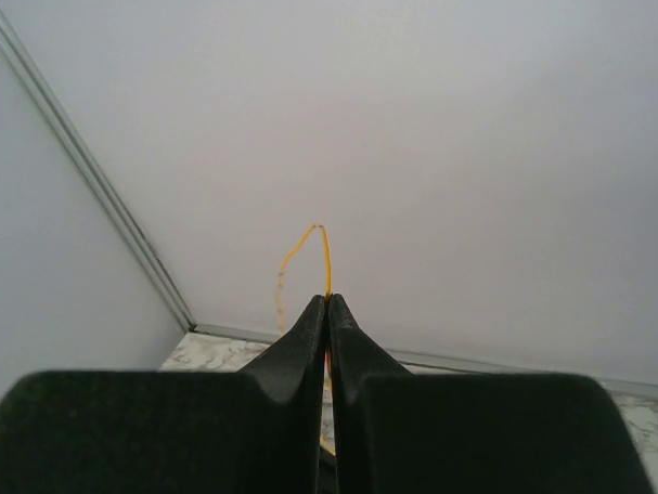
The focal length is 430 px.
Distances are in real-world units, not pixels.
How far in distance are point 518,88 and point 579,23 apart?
0.08m

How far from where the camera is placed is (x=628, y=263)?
569mm

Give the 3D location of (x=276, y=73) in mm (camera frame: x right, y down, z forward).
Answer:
(-73, -244, 599)

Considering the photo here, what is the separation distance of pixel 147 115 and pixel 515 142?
597 mm

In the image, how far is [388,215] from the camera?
2.209 feet

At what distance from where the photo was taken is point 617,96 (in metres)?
0.46

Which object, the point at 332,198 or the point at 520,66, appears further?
the point at 332,198

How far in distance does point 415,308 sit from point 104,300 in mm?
667

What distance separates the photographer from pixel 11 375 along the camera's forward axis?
30.05 inches

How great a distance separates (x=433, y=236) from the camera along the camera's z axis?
66.6 centimetres

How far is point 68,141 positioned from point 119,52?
0.889 feet

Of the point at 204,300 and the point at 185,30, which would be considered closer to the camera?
the point at 185,30

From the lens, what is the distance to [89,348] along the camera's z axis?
893mm

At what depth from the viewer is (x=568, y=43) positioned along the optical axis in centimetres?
44.6

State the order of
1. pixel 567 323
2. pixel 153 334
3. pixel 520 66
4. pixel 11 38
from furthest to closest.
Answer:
pixel 153 334
pixel 11 38
pixel 567 323
pixel 520 66

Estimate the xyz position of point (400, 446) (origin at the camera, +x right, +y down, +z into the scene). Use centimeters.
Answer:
(0.5, 1.4, 3.0)

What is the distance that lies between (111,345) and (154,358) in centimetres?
12.7

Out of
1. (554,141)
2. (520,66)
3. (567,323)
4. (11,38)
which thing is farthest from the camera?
(11,38)

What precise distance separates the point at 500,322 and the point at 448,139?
0.34 meters

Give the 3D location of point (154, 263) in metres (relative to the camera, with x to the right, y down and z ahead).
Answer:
(-0.415, 0.040, 1.015)

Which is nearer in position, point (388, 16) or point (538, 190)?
point (388, 16)

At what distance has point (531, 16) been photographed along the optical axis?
44.5 cm

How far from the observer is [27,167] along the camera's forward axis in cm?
80.1
